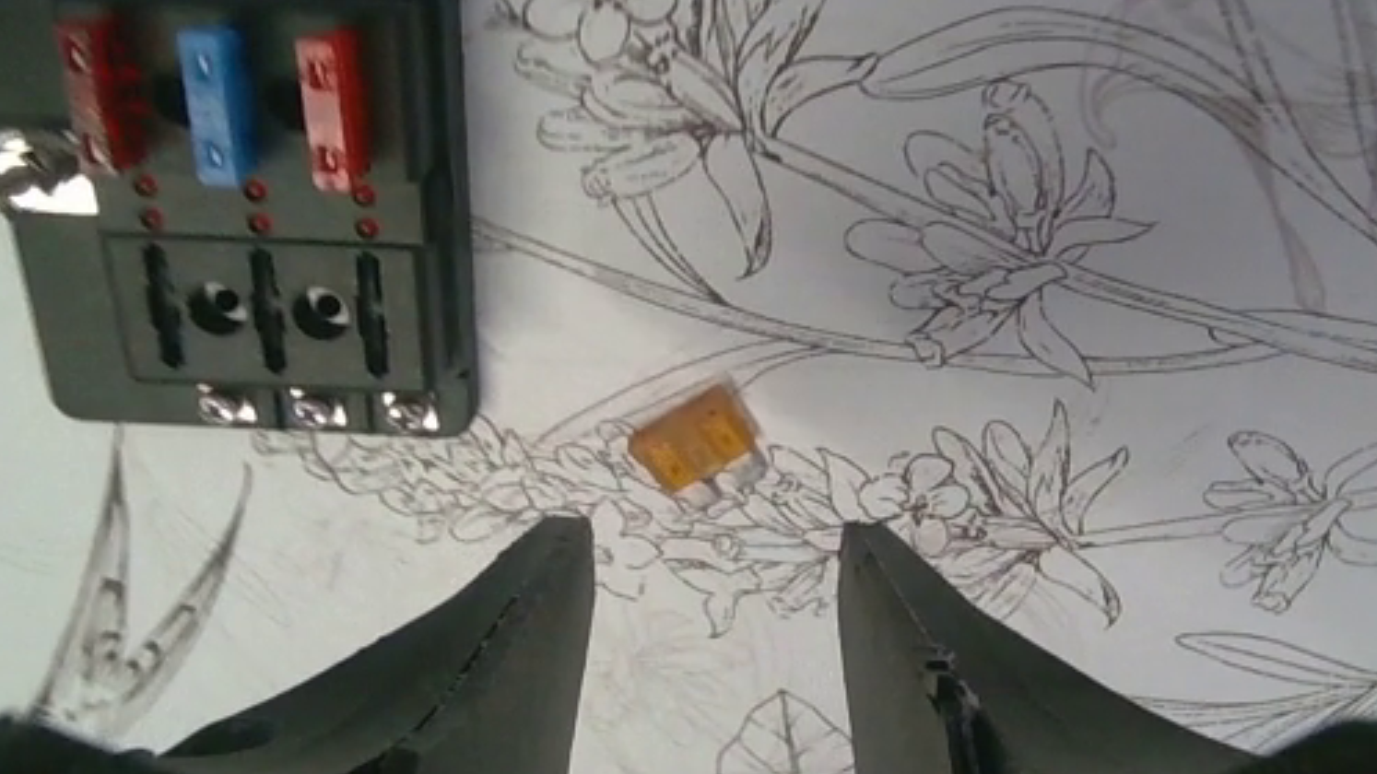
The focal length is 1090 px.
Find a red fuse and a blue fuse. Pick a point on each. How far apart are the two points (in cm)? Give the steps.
Red fuse: at (330, 81), depth ≈ 13.2 cm
Blue fuse: at (214, 62), depth ≈ 13.2 cm
Gap in the image plane ≈ 1.4 cm
Depth gap = 13.2 - 13.2 = 0.0 cm
Distance = sqrt(gap in the image plane^2 + depth gap^2) = sqrt(1.4^2 + 0.0^2) = 1.4 cm
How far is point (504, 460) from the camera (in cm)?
18.9
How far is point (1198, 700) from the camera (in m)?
0.213
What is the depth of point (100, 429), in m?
0.187
